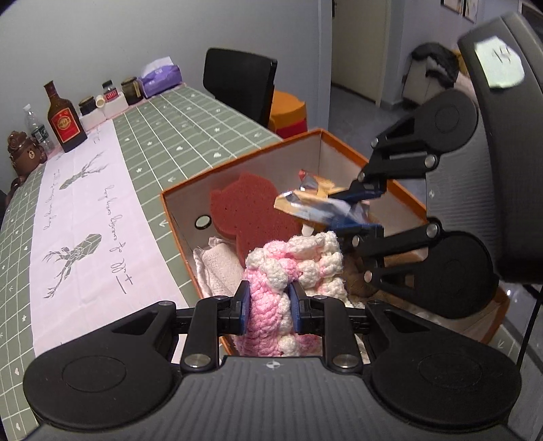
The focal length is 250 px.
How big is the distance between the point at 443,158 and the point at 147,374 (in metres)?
0.159

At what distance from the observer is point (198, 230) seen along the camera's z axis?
0.305 metres

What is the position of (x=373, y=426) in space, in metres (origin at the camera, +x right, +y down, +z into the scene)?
(0.020, 0.040, 0.036)

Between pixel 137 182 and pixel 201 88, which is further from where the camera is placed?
pixel 201 88

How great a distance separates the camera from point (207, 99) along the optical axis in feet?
2.150

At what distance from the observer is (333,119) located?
1883mm

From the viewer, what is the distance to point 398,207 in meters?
0.243

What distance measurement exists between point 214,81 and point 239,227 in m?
0.677

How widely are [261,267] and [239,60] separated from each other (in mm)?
660

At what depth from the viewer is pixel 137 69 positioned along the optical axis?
0.708 metres

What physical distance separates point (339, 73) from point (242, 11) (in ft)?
5.887

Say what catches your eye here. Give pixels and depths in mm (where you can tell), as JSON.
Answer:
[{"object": "orange box", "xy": [176, 217]}, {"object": "pale runner", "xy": [85, 204], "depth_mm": 417}, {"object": "desk", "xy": [190, 112], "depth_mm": 610}, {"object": "pink-white knit", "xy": [288, 268], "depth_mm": 154}, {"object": "red-labelled bottle", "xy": [64, 119]}]

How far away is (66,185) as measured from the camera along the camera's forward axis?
47.2 centimetres

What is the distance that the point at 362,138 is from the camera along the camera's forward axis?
1720mm

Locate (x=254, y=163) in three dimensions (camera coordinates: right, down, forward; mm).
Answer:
(-22, -72, 281)

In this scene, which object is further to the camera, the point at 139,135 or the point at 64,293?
the point at 139,135

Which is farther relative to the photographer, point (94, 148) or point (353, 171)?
point (94, 148)

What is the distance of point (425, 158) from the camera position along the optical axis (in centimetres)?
12.7
